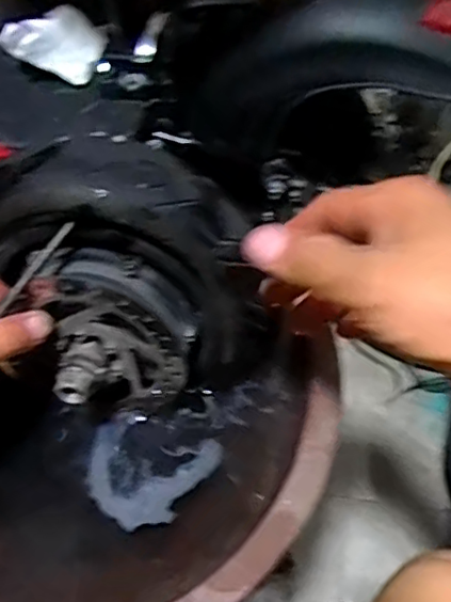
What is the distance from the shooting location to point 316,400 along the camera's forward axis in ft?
1.421

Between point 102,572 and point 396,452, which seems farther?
point 396,452

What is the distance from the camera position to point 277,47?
492 millimetres

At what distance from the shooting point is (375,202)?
30.2 centimetres

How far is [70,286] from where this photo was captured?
1.353 feet

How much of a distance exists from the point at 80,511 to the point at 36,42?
387 mm

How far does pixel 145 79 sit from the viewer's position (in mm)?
563

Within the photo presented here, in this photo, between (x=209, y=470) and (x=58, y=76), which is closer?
(x=209, y=470)

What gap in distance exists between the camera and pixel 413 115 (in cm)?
107.5

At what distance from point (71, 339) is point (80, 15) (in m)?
0.309

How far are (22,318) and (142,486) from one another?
147 millimetres

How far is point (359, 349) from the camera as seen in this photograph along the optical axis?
935 mm

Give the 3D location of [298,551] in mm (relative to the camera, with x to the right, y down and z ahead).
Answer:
(90, 310, 787)

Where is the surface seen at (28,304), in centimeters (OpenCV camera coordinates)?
(-12.9, 0.3, 42.1)

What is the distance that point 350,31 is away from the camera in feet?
1.582

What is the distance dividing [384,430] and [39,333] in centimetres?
57.7

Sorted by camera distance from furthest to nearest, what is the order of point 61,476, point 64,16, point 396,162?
point 396,162
point 64,16
point 61,476

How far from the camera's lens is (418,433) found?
33.72 inches

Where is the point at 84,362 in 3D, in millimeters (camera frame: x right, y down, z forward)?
(-95, 41, 432)

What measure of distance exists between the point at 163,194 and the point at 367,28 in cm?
21.5

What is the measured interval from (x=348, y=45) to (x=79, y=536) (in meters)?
0.418

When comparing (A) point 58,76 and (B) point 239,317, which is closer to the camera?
(B) point 239,317

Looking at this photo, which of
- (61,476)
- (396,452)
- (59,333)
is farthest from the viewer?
(396,452)
